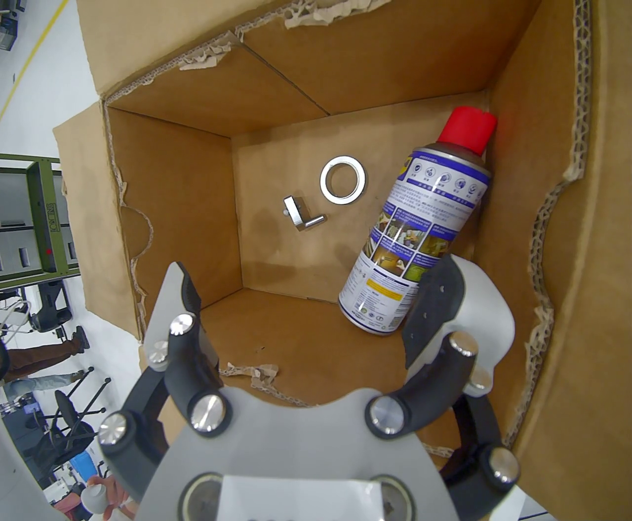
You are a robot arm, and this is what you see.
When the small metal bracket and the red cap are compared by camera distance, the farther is the small metal bracket.
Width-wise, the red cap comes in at 3.3 cm.
